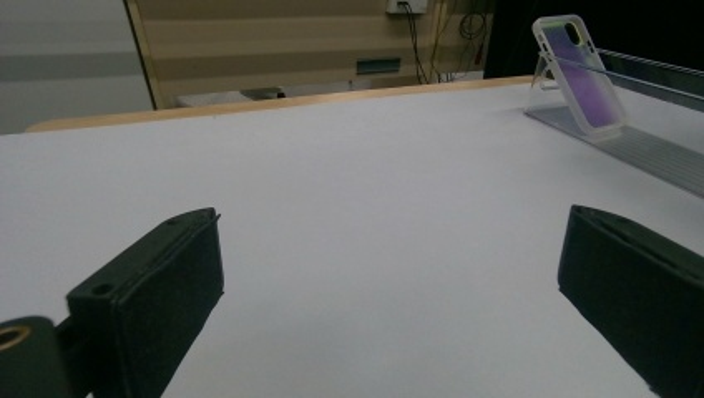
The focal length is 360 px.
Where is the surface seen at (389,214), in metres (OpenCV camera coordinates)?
(0.027, 0.012, 0.259)

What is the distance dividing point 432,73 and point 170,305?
179.1 cm

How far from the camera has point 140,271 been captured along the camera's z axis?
6.3cm

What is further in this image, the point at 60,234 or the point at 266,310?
the point at 60,234

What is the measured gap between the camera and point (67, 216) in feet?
0.795

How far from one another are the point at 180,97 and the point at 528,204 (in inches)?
55.06

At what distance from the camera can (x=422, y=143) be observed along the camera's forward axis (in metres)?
0.364

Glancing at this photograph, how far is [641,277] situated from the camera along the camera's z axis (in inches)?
2.80

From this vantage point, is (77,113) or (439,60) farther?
(439,60)

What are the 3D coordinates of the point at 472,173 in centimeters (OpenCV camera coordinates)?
(10.6, -2.2, 31.4)

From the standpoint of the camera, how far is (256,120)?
1.303 feet

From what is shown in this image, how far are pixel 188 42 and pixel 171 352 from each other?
143.2cm

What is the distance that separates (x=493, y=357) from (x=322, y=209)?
0.144 m

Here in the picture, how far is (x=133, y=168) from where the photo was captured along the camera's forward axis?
299 millimetres

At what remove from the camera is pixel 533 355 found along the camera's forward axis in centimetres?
16.7

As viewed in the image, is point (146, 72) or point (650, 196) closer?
point (650, 196)

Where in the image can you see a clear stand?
(631, 145)

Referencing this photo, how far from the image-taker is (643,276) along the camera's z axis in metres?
0.071
